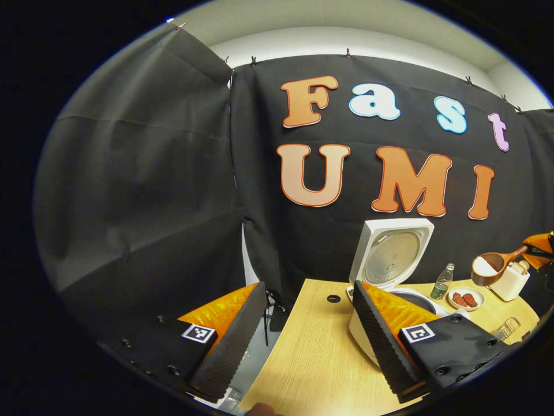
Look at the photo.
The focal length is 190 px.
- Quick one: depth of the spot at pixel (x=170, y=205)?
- 0.556 m
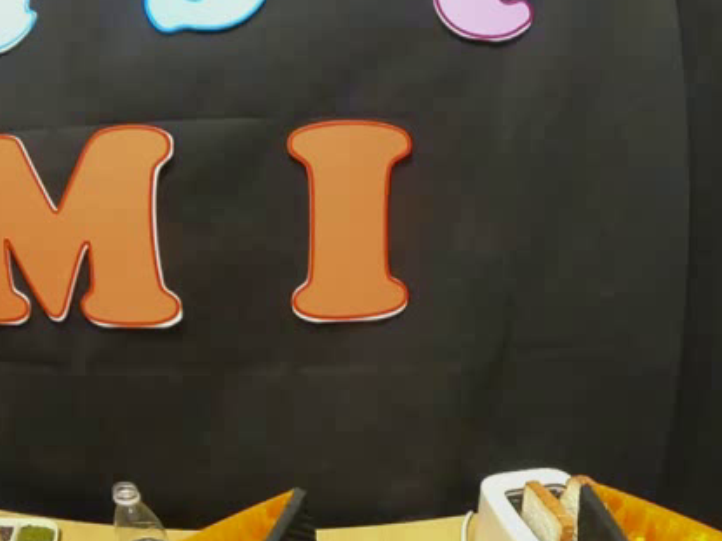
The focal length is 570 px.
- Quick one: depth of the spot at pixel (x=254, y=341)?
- 0.783 m
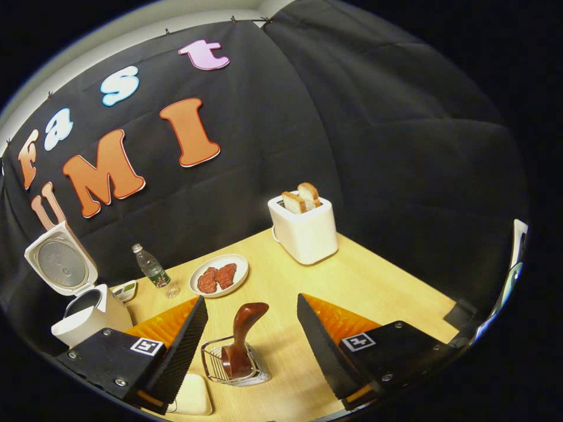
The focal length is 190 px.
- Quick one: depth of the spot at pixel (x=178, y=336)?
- 0.070 m
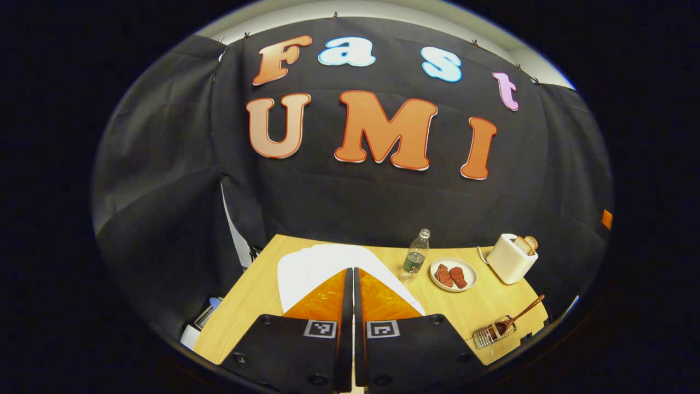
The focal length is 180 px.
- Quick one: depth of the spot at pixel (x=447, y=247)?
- 0.746 m
